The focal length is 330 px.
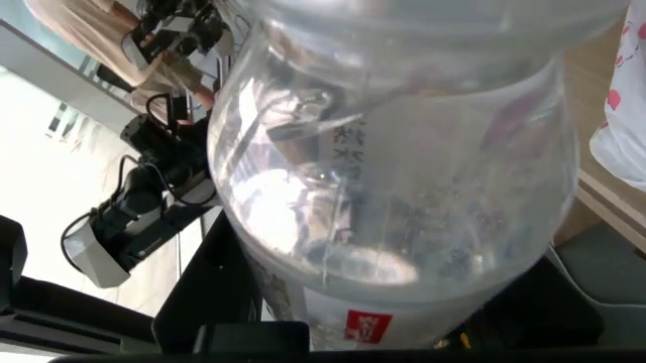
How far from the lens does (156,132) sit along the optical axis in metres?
0.48

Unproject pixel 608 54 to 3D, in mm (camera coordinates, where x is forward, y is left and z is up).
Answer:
(551, -482, 209)

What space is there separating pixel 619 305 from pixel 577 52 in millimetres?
727

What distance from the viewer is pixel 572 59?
0.58 meters

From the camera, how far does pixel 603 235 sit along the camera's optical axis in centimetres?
97.5

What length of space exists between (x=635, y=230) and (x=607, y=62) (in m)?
0.30

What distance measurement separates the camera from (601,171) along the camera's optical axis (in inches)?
18.21

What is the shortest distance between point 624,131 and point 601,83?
7.02 inches

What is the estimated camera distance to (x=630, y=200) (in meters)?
0.43

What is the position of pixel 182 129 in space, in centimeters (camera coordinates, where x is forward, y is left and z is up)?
(49.8, 21.1, 7.6)

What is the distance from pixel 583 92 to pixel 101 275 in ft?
2.76

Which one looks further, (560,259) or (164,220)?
(560,259)

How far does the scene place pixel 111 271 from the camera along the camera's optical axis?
0.53m

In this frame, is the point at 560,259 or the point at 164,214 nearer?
the point at 164,214

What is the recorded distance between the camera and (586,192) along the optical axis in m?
0.47

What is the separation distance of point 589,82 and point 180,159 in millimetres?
675

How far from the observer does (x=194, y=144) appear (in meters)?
0.50

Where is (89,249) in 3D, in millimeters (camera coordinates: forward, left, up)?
(502, 356, -108)

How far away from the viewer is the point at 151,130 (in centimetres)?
47.3

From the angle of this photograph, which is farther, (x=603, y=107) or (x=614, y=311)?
(x=614, y=311)

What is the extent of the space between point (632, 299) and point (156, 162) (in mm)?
1191
